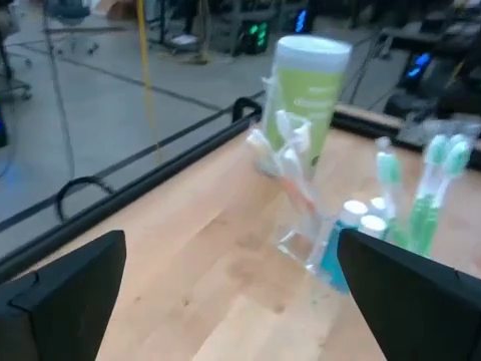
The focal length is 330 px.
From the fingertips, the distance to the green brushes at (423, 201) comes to 30.4cm.
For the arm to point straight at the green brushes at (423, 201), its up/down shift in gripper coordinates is 7.2cm down.
